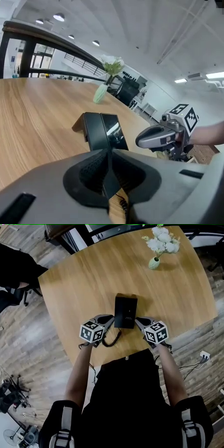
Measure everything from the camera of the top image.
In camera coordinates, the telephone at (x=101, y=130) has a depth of 17cm.
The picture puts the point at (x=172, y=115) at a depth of 20cm.
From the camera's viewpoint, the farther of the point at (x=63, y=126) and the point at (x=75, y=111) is the point at (x=75, y=111).
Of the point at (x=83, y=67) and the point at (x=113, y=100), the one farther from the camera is the point at (x=83, y=67).
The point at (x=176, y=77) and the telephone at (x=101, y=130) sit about 602cm from each other.
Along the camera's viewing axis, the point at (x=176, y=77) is 389cm out.
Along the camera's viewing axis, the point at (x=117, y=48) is 429cm out.
